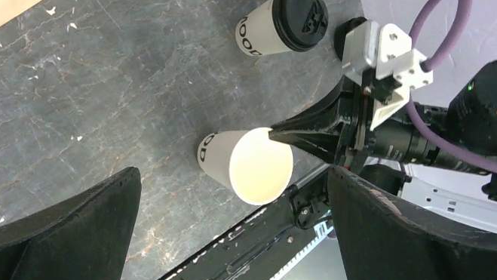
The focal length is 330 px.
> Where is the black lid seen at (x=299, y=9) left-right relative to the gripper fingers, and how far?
0.084m right
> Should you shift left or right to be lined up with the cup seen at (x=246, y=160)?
right
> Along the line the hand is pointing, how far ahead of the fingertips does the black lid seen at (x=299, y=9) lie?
about 0.307m
